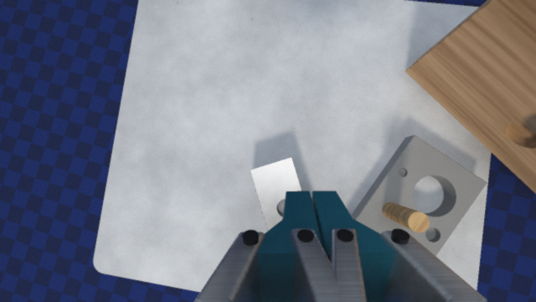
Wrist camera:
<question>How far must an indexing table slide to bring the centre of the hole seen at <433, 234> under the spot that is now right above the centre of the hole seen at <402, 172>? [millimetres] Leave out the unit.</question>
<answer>54</answer>
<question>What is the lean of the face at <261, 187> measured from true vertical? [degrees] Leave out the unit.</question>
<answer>90</answer>
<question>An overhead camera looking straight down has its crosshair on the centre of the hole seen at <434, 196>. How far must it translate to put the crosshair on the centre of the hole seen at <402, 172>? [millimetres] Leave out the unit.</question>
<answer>31</answer>
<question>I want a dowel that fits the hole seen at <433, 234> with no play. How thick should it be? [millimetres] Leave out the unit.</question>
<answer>12</answer>
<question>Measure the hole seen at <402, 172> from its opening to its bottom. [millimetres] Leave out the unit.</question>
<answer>4</answer>
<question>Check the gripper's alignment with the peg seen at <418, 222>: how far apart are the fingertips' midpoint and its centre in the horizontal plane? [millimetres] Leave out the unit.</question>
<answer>76</answer>
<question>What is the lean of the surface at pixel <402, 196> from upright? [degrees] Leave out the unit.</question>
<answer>90</answer>
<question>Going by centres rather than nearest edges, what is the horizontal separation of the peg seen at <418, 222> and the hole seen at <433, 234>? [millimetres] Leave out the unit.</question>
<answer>38</answer>
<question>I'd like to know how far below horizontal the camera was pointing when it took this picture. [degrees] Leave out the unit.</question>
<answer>84</answer>
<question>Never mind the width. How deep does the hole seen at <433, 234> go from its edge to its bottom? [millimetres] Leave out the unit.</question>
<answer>7</answer>
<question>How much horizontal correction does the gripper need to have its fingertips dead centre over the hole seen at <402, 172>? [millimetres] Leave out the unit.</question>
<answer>86</answer>
